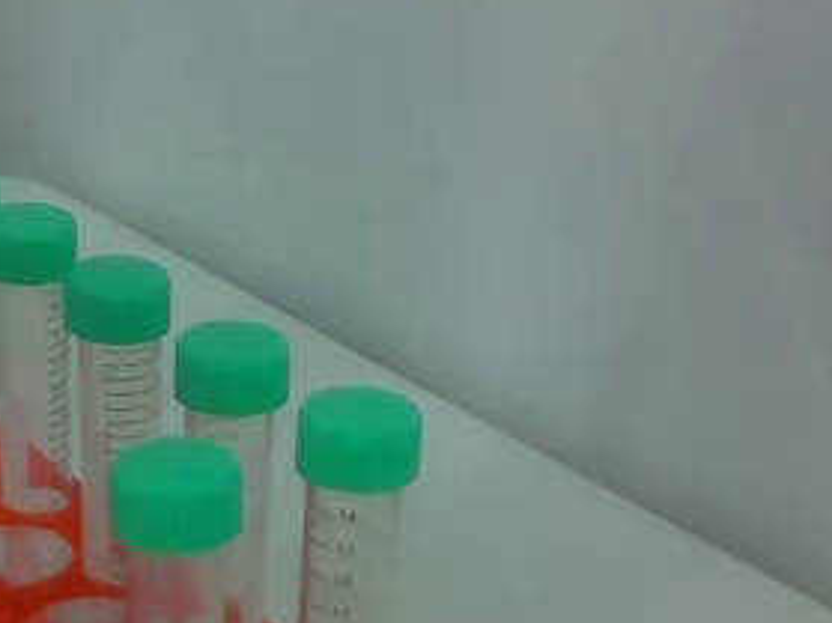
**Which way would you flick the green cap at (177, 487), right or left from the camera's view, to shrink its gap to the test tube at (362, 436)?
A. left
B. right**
B

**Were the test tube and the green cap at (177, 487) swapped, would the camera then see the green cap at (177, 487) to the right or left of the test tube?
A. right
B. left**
A

